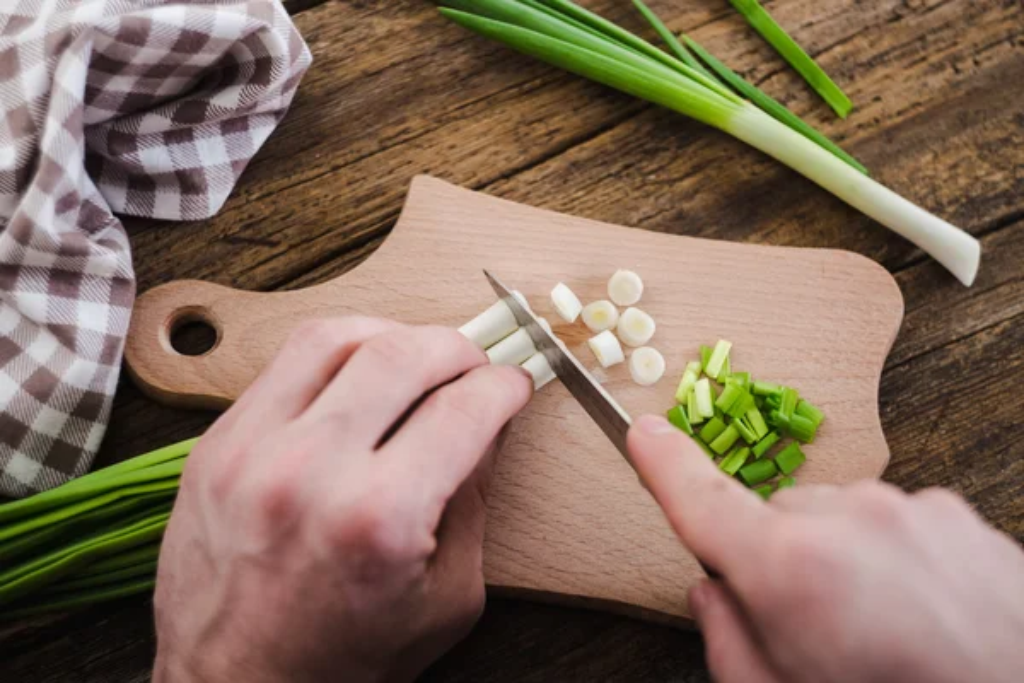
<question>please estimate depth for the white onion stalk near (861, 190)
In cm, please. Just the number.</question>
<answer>57.4</answer>
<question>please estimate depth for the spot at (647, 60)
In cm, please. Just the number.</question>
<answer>58.3</answer>
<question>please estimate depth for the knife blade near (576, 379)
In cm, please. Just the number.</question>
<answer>50.2</answer>
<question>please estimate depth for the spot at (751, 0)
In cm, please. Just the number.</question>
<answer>60.1</answer>
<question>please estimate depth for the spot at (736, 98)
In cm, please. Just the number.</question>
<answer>58.6</answer>
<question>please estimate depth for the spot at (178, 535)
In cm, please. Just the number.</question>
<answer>45.1</answer>
